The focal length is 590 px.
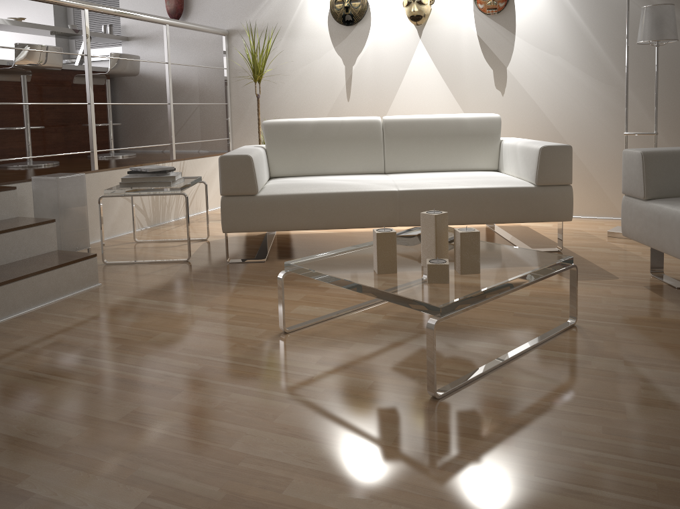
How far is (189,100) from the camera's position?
5.08 m

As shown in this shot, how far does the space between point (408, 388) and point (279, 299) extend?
1.99 ft

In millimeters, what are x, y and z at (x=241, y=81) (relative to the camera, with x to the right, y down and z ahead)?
(-843, -1463, 4834)

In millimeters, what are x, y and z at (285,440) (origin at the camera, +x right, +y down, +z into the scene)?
(-130, 435, 1483)

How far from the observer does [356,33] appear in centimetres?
434

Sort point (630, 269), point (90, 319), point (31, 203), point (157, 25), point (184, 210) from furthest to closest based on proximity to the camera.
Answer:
point (157, 25) → point (184, 210) → point (31, 203) → point (630, 269) → point (90, 319)

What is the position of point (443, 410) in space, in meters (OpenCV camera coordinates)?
(0.27, 0.40, 1.60)

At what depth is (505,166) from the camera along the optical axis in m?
3.38

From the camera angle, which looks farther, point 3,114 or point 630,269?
point 3,114

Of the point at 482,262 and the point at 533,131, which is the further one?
the point at 533,131

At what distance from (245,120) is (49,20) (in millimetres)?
2438

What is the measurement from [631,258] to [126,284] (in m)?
2.46

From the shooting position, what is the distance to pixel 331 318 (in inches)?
89.6

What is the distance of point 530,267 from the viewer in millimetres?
1946

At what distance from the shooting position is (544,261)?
6.61ft

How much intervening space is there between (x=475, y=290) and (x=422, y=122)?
1.97 meters

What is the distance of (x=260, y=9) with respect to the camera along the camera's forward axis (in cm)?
461

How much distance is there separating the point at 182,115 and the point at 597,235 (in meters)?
3.55

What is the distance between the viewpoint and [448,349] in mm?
1963

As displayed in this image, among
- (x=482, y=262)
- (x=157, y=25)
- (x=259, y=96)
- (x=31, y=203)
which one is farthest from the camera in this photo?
(x=157, y=25)

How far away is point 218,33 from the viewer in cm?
467

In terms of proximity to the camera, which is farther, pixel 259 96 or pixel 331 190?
pixel 259 96

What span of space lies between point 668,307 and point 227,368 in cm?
164
